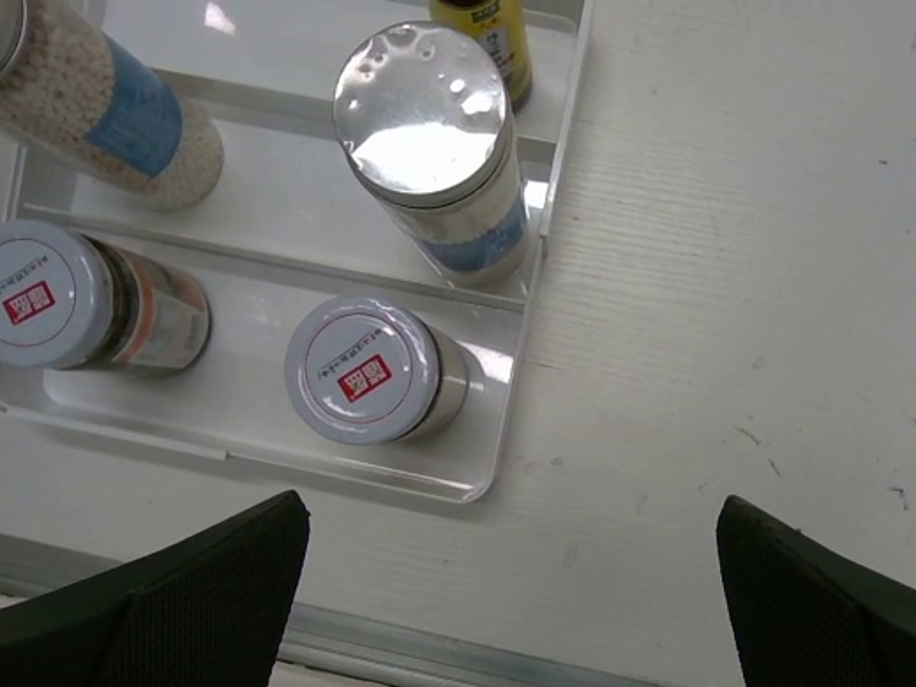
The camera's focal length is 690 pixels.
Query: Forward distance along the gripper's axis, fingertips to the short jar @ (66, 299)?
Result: 13.9 centimetres
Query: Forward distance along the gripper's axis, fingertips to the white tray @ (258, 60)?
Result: 31.0 centimetres
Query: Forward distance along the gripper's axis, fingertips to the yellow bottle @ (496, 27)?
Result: 23.0 centimetres
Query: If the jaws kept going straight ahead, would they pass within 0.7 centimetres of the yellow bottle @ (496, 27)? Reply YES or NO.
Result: NO
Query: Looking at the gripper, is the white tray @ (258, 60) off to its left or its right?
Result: Left
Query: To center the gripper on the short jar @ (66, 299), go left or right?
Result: Left
